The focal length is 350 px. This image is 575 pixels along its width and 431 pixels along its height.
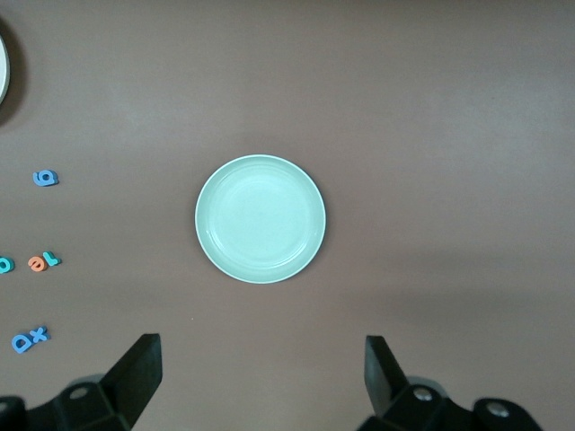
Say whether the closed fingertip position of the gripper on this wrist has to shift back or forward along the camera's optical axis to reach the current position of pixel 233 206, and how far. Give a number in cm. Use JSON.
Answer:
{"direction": "forward", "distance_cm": 38.0}

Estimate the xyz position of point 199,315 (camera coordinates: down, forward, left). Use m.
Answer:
(0.164, 0.577, 0.149)

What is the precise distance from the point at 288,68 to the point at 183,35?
6.55 inches

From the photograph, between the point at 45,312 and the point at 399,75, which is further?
the point at 45,312

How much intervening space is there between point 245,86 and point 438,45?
0.293 meters

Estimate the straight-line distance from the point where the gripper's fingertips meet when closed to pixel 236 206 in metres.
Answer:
0.394

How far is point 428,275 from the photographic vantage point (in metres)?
0.554

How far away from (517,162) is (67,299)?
75.8 centimetres

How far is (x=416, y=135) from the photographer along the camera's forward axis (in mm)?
528

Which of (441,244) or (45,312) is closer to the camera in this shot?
(441,244)

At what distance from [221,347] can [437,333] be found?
1.172 feet

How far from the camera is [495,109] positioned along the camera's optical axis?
1.703 ft

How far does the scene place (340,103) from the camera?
52.6 centimetres

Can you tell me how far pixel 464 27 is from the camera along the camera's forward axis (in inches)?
19.92

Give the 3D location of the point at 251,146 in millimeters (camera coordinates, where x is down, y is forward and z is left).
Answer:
(-108, 538, 60)

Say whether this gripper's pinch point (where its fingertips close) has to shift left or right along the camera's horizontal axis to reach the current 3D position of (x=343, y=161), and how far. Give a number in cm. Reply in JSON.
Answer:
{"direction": "right", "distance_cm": 9.4}

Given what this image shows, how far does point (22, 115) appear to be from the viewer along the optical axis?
544 mm

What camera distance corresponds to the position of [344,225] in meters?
0.549

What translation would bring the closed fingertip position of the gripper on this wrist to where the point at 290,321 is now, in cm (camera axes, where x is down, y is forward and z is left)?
(11.2, 40.8, -1.2)

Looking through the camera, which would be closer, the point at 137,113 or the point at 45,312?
the point at 137,113

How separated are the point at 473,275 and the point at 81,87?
0.685m

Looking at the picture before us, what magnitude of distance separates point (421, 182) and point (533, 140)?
0.178 metres

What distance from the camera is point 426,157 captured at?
531 millimetres

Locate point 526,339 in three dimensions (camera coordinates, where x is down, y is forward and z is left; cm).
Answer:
(20.0, 56.0, -38.5)

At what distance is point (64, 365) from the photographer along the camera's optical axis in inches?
23.54
